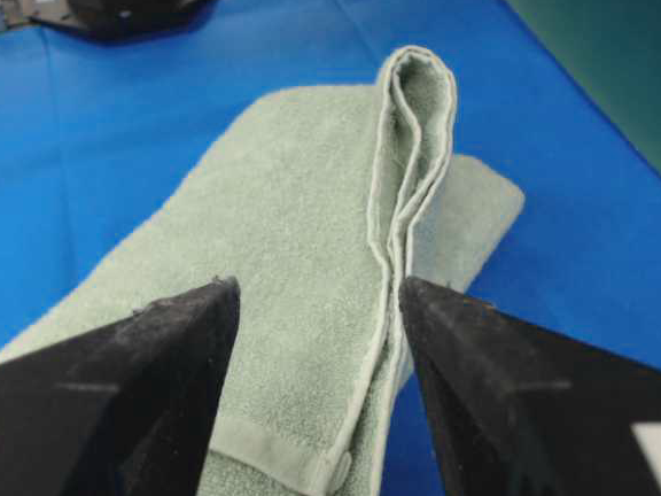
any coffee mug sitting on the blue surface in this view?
no, no mug in view
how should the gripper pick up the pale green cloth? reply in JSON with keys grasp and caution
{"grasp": "pinch the raised fold near the top", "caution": "lift slowly so it doesn't snag or bunch up"}
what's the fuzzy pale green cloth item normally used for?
drying things off
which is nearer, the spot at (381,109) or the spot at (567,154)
Closer: the spot at (381,109)
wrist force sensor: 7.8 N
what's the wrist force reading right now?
7.8 N
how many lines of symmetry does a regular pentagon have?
A regular pentagon has five lines of symmetry.
